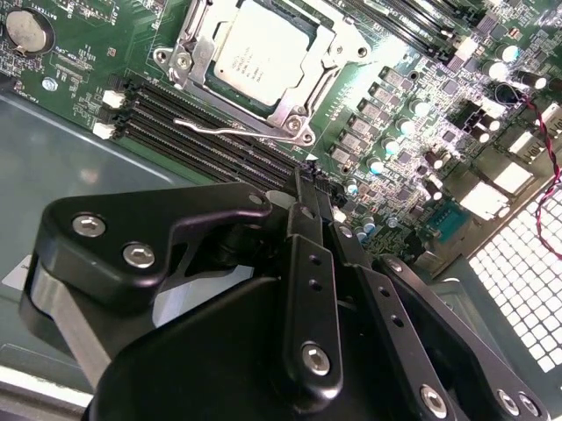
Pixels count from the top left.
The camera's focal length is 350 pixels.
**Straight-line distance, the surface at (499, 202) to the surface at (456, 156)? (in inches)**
1.5

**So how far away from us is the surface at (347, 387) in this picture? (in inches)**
2.7

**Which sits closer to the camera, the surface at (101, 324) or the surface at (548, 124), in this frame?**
surface at (101, 324)

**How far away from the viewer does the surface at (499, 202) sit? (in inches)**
7.7

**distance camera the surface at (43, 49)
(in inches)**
7.3

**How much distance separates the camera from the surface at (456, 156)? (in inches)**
8.4

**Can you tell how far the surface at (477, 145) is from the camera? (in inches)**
8.3

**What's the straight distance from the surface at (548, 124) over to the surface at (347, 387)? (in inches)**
7.7

